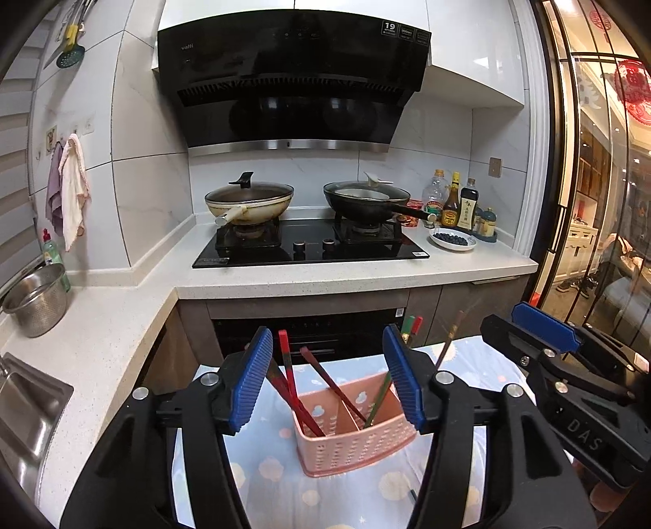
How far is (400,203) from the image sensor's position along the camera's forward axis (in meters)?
0.79

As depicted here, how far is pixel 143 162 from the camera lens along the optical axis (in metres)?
0.58

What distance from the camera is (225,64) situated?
54.2 cm

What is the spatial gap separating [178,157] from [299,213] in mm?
607

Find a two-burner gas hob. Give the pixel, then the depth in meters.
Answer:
[310, 244], 0.845 meters

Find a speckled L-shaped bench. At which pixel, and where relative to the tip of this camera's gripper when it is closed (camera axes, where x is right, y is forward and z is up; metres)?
[365,276], offset (0.107, 0.537, 0.002)

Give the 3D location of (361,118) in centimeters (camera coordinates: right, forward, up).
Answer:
(14.2, 88.1, 58.7)

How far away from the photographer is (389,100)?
79.5 centimetres

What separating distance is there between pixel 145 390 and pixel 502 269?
38.38 inches

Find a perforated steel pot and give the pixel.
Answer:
[37, 301]

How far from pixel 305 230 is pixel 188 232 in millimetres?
515

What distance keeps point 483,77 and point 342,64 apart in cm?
54.6

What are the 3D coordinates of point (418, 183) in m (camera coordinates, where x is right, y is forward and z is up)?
(0.467, 1.169, 0.413)

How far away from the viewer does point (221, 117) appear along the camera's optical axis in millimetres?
792

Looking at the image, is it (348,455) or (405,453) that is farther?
(405,453)

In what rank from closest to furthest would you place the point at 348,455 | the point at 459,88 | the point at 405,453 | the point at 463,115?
1. the point at 348,455
2. the point at 405,453
3. the point at 459,88
4. the point at 463,115

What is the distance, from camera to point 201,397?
0.07 m

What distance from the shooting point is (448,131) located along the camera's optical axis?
3.494 ft

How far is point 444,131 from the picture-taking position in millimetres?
1064

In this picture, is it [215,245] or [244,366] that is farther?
[215,245]
